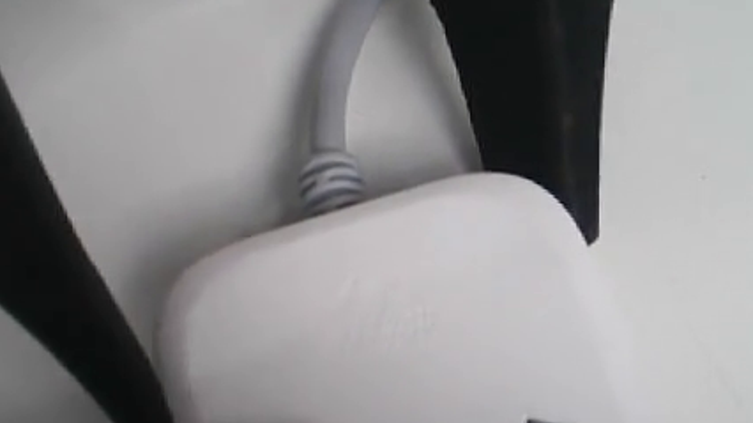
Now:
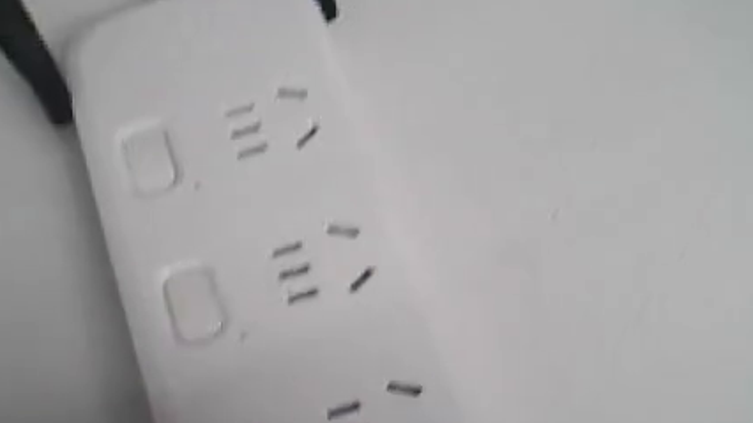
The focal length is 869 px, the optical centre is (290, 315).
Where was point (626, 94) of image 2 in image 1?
out of view
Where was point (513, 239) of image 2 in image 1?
out of view
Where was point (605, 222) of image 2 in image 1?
out of view
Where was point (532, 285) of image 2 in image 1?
out of view
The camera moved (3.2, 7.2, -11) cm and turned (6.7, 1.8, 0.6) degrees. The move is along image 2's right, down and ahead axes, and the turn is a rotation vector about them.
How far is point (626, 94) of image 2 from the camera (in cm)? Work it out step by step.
In image 1: out of view, so can't triangulate
Depth by eye ~ 23.8 cm
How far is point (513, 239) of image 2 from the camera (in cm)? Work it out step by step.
In image 1: out of view, so can't triangulate
Depth by eye ~ 22.7 cm
